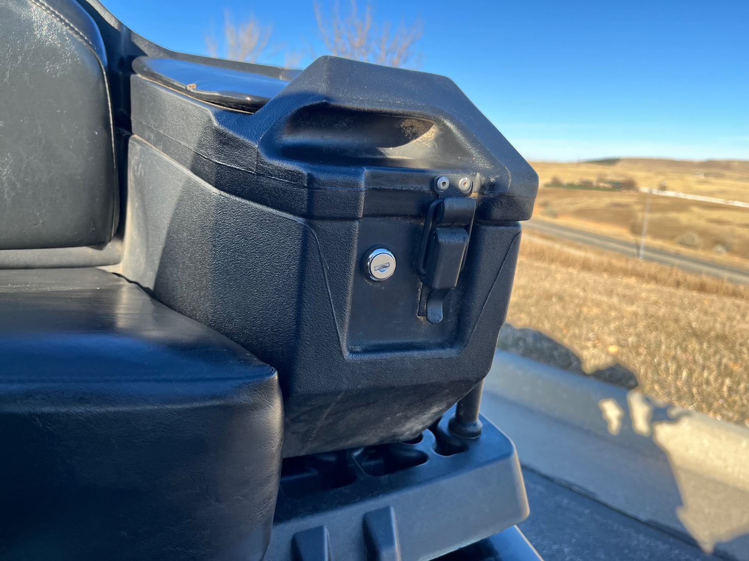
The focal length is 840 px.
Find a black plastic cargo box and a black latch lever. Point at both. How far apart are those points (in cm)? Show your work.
Black plastic cargo box: at (332, 233), depth ~ 58.1 cm
Black latch lever: at (443, 249), depth ~ 60.7 cm
Offset across the image ~ 8.0 cm
Depth offset = 60.7 - 58.1 = 2.6 cm
Total distance = sqrt(offset across the image**2 + depth offset**2) = sqrt(8.0**2 + 2.6**2) = 8.4 cm
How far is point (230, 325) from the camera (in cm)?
62.3
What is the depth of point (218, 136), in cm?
60.7
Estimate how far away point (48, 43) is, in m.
0.665
